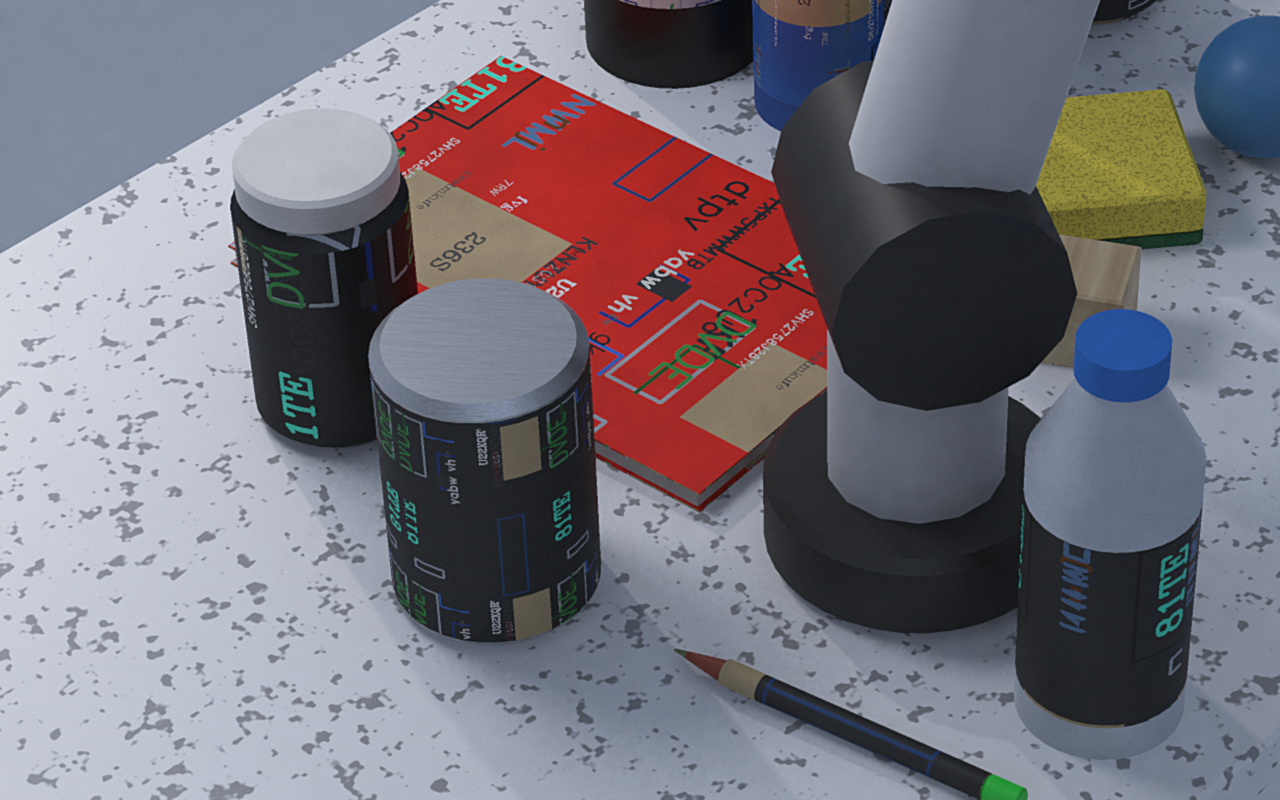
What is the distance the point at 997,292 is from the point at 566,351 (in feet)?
0.478

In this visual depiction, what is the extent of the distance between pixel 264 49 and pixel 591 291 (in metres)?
1.851

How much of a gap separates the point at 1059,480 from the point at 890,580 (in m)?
0.111

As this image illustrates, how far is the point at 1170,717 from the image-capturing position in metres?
1.217

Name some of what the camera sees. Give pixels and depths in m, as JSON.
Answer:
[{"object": "jar", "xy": [319, 267], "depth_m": 1.286}, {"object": "pen", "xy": [857, 729], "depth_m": 1.219}]

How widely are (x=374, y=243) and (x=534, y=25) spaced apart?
288 mm

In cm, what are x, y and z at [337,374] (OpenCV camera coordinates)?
(-10.9, -0.9, 131.9)

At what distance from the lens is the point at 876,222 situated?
116.4 cm

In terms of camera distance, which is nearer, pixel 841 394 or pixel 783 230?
pixel 841 394

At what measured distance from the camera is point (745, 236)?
1.423 meters

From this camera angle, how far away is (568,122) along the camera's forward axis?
1.484 meters

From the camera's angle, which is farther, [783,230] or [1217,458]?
[783,230]

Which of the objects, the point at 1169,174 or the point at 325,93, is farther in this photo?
the point at 325,93

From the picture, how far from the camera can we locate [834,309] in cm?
117.3

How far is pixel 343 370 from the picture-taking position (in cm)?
131.8

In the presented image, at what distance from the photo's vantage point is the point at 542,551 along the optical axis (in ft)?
4.069

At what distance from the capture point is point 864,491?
1256mm

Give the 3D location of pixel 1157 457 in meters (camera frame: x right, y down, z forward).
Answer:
(0.162, 0.018, 1.143)
